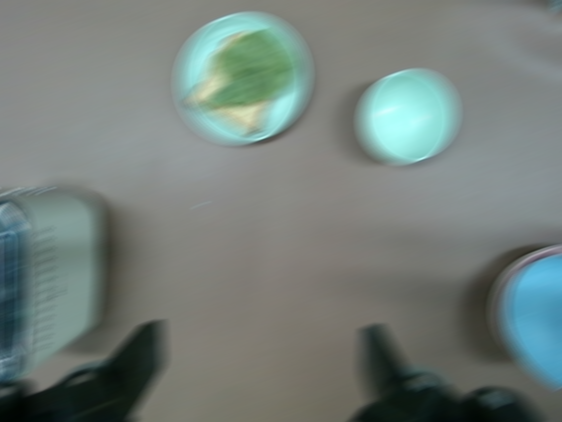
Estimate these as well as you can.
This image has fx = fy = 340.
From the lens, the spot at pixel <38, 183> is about 57.8 cm away.
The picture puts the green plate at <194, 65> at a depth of 55.2 cm.
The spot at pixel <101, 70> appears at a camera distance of 56.3 cm.
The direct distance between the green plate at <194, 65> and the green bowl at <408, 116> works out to 35.9 cm.
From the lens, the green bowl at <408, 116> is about 55.2 cm away.
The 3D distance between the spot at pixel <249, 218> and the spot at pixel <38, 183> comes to 36.9 cm.
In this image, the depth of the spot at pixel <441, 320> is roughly 57.9 cm.
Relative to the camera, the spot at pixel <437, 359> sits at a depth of 58.3 cm.
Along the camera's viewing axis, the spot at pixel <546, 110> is 55.2 cm out.
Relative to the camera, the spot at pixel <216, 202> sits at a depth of 57.4 cm.
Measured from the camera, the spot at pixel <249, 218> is 57.5 cm away.
